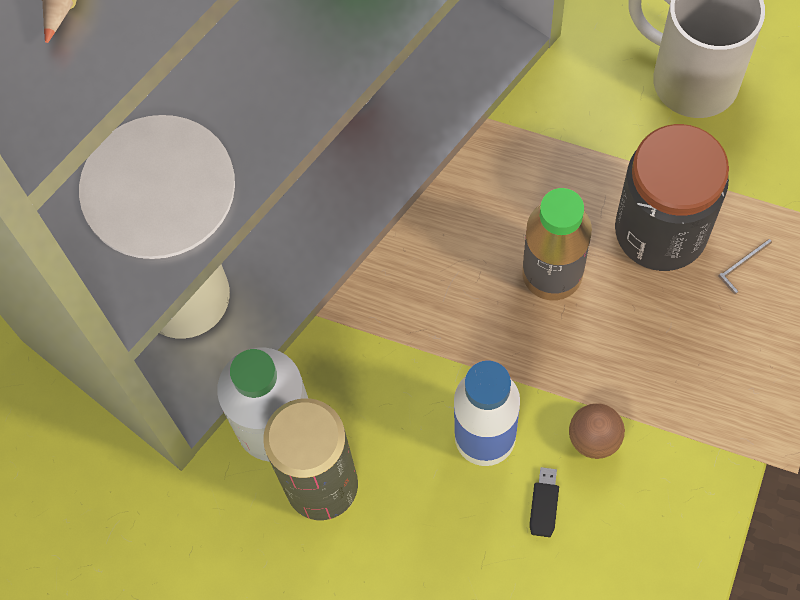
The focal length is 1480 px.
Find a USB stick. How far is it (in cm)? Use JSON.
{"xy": [544, 504], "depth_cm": 105.9}
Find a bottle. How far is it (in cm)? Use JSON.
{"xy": [486, 414], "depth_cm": 98.0}
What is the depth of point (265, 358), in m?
0.98
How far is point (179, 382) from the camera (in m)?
1.09
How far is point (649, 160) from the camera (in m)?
1.03
